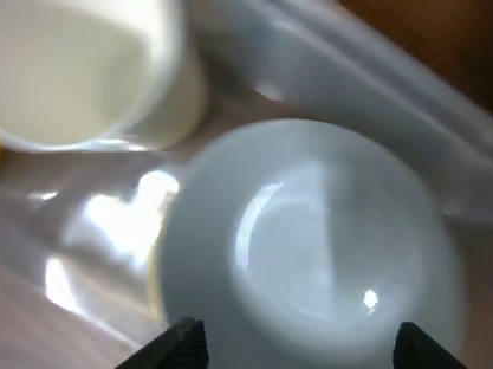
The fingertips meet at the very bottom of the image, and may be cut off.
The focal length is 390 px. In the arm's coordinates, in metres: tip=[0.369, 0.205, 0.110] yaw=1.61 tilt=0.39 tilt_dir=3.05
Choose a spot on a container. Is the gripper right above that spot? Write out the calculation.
Container: at (300, 64)
Where the gripper would land: (285, 264)
Offset right in the image ~ 0.008 m
Offset up in the image ~ 0.109 m
Image right, in the arm's axes = (cos(yaw), sin(yaw)) = (cos(1.61), sin(1.61)) = (-0.039, 0.999)
Image up, in the arm's axes = (-sin(yaw), cos(yaw)) = (-0.999, -0.039)
Move = offset right * image right + offset up * image up = 0.008 * (-0.039, 0.999) + 0.109 * (-0.999, -0.039) = (-0.109, 0.004) m
New position = tip + move = (0.369, 0.205) + (-0.109, 0.004) = (0.260, 0.209) m
Length of the move = sqrt((-0.109)**2 + 0.004**2) = 0.109 m
Lined up (within 0.02 m)? 0.109 >= 0.02, so no
